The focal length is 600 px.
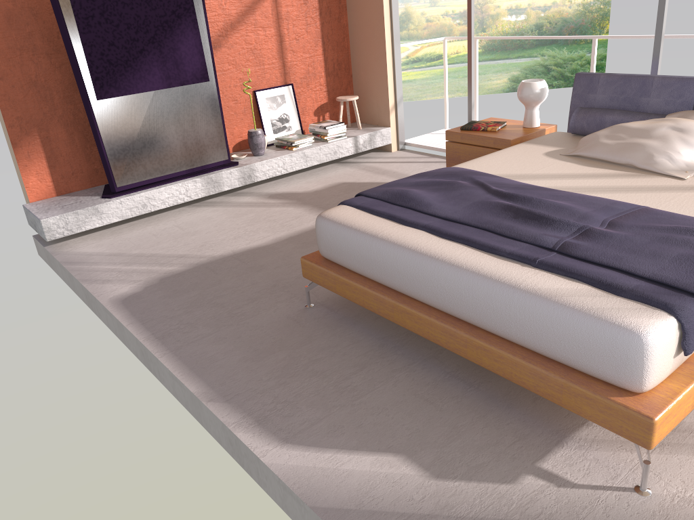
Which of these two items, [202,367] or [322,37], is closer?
[202,367]

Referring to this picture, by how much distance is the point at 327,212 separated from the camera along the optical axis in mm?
3187

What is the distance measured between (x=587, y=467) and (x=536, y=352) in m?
0.43

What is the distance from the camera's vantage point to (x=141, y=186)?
5040 mm

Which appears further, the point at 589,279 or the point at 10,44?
the point at 10,44

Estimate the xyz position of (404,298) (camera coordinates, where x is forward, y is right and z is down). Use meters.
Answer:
(2.77, 0.27, 0.18)

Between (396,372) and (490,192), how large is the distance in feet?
3.49

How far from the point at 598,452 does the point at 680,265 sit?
746mm

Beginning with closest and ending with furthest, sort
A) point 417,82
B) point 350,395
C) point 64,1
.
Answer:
point 350,395 < point 64,1 < point 417,82

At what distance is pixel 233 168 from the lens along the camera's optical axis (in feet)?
17.6

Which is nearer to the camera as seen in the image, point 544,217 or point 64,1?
point 544,217

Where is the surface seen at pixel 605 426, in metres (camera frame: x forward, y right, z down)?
(2.04, 0.88, 0.57)

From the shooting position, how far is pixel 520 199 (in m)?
2.93

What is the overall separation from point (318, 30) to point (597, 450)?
17.0ft

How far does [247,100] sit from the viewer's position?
5920mm

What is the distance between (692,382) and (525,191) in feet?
4.37

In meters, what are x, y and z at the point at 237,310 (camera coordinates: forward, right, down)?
(3.47, -0.63, 0.29)

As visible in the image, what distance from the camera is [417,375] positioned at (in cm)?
273

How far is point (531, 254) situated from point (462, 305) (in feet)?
1.11

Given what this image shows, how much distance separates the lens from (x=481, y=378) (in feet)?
8.75

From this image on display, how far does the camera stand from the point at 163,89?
493cm

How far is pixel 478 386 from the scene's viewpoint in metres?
2.62

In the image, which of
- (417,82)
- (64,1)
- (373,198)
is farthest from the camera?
(417,82)
